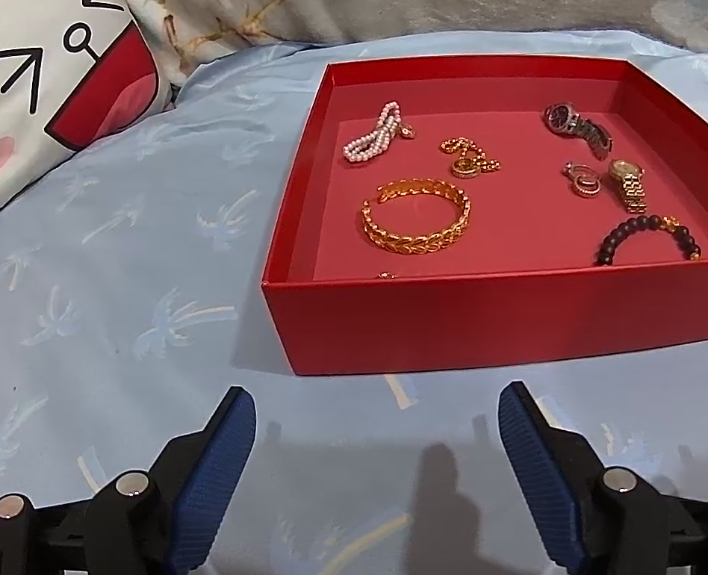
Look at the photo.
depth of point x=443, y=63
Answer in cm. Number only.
30.8
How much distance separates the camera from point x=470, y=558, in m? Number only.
0.118
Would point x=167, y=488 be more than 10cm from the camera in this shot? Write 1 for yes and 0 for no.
0
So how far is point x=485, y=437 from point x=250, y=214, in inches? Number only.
7.3
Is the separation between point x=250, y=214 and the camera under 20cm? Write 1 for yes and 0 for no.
0
